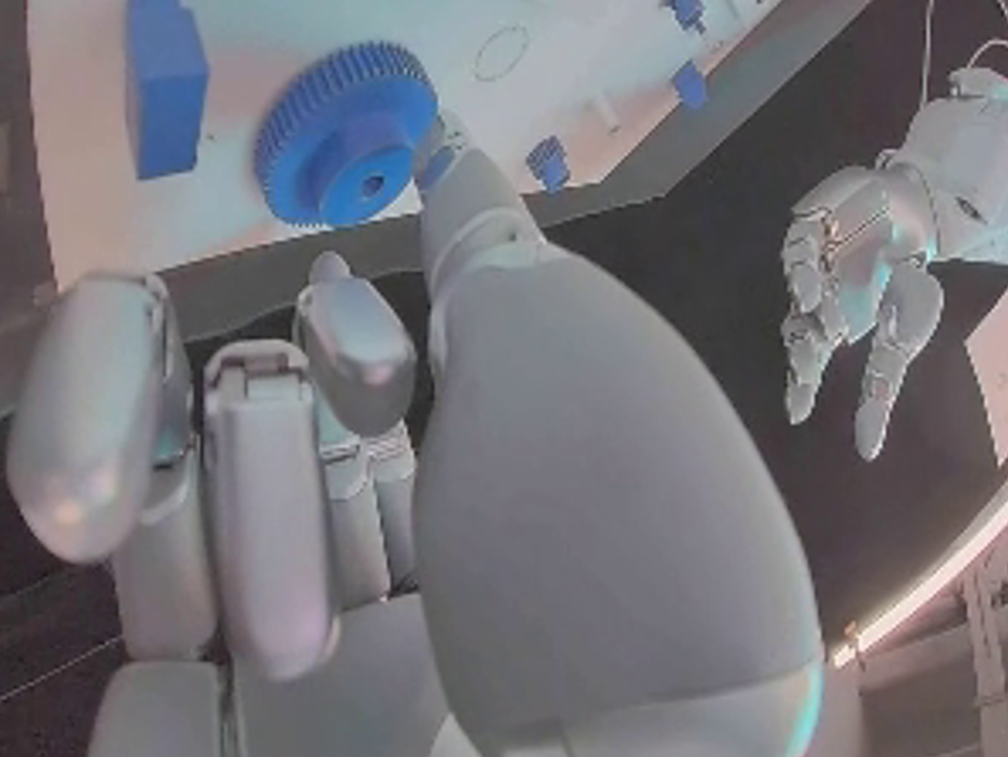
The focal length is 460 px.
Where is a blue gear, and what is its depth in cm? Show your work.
Position in the image: (334, 147)
Endpoints: (273, 212), (419, 65)
Size in the image = sqrt((419 - 273)^2 + (212 - 65)^2) = 207 px
True size ≈ 5.7 cm
Distance = focal length * true size / size in the image = 460 * 5.7 / 207 = 12.7 cm
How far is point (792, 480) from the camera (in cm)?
88.3
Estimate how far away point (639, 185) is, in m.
0.525
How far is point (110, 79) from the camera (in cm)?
8.1
